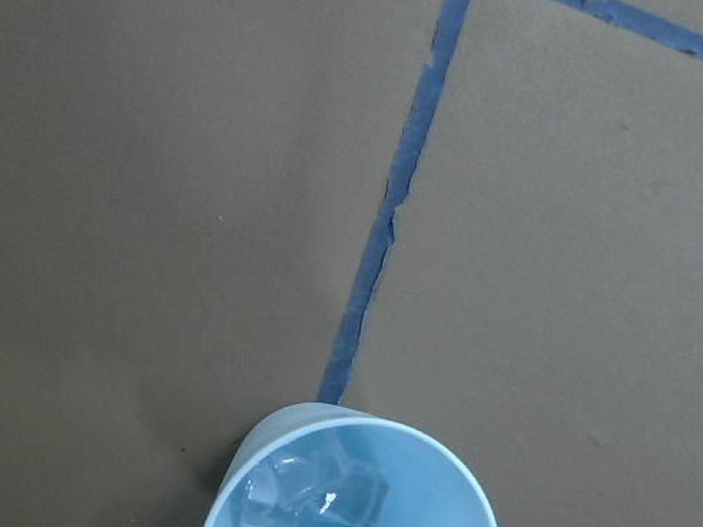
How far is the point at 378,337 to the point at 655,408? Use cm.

11.6

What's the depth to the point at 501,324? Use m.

0.258

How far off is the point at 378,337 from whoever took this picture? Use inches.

9.8

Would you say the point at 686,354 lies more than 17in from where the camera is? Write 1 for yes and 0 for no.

0

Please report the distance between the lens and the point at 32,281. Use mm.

225

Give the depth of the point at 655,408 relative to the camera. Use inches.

10.6

